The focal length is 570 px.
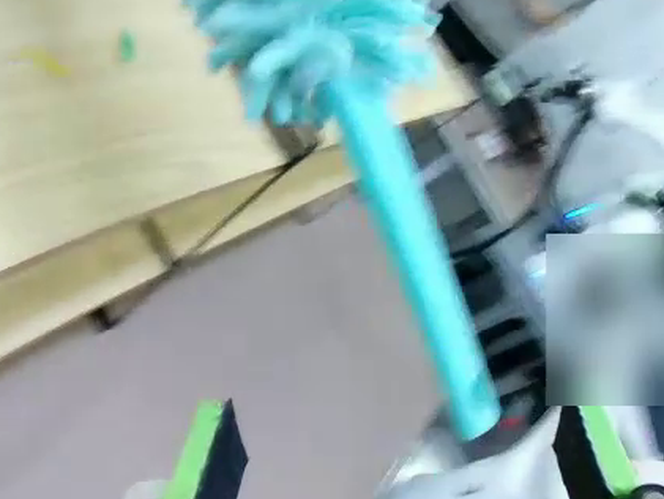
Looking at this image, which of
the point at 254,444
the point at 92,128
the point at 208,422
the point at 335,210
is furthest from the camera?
the point at 335,210

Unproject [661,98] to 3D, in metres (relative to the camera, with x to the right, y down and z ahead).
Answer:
(1.897, -0.900, 2.870)

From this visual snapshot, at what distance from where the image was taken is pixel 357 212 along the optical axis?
41.48 inches

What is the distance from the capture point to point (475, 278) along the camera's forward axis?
8.482 feet

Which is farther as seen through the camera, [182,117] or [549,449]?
[549,449]

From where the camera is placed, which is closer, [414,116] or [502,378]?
[414,116]

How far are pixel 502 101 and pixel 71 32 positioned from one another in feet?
7.188

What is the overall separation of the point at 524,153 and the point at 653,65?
4.722 ft

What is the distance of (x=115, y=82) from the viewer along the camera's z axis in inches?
12.43

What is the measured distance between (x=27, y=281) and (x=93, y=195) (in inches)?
7.31

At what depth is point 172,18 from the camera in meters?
0.377

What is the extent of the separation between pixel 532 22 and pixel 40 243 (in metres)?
2.311

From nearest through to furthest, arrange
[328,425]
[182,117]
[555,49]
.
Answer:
[182,117] < [328,425] < [555,49]

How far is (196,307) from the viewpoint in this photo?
2.334ft

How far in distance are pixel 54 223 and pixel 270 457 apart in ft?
1.682

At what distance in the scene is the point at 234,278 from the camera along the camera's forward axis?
780 mm

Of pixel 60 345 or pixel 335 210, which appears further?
pixel 335 210

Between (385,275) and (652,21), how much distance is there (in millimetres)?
2810

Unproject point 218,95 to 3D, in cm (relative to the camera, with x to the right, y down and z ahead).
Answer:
(-7.9, -10.4, 37.6)

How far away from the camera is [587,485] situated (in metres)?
0.108

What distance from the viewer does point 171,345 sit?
0.661 meters

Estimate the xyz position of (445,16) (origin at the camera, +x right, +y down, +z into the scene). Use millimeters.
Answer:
(459, -984, 2244)

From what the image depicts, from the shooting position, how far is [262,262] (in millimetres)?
828
